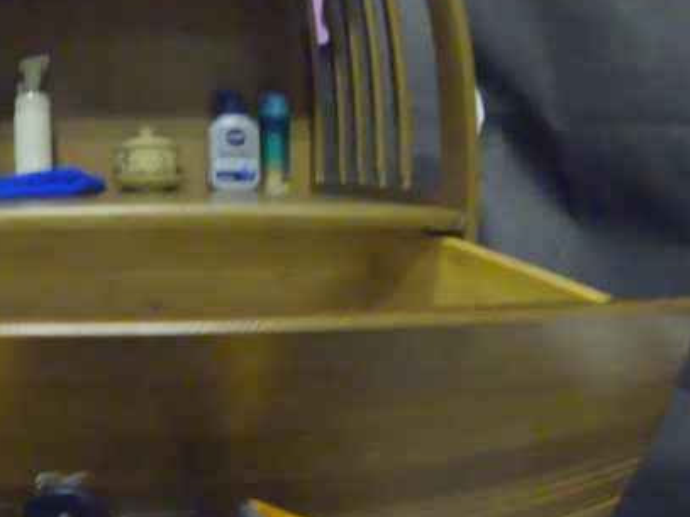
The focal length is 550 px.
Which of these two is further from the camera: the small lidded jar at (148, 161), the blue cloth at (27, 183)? the small lidded jar
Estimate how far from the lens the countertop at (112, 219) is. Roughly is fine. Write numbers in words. thirty-one centimetres
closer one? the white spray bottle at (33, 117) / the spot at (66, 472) the spot at (66, 472)
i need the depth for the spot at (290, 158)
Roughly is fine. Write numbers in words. seventy centimetres
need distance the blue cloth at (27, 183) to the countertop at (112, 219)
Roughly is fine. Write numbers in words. twenty-three centimetres
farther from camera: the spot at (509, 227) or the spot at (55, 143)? the spot at (509, 227)
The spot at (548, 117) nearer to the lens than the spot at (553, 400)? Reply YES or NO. NO
